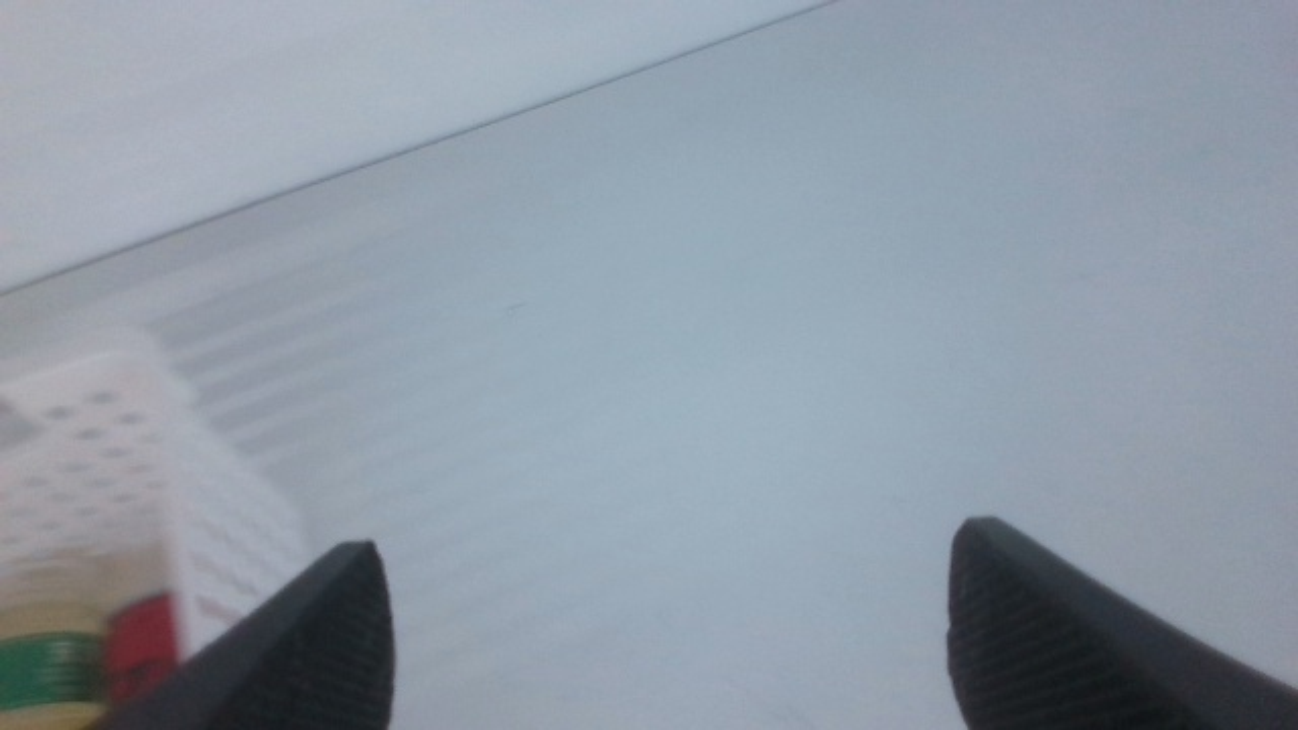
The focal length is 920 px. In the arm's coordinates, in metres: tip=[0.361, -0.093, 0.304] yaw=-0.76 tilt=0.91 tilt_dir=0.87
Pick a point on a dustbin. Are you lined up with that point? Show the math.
Dustbin: pixel (92, 477)
Spot straight below the gripper: below the picture
Error right in the picture: about -0.229 m
Error up in the picture: about 0.108 m
Picture right, in the arm's axes = (cos(yaw), sin(yaw)) = (cos(-0.76), sin(-0.76)) = (0.725, -0.689)
Picture up, in the arm's axes = (-sin(yaw), cos(yaw)) = (0.689, 0.725)
Move = error right * picture right + error up * picture up = -0.229 * (0.725, -0.689) + 0.108 * (0.689, 0.725) = (-0.092, 0.236) m
Target = tip + move = (0.361, -0.093) + (-0.092, 0.236) = (0.269, 0.143) m
Distance to move = sqrt((-0.092)^2 + 0.236^2) = 0.253 m
Lined up (within 0.02 m)? 0.253 >= 0.02, so no
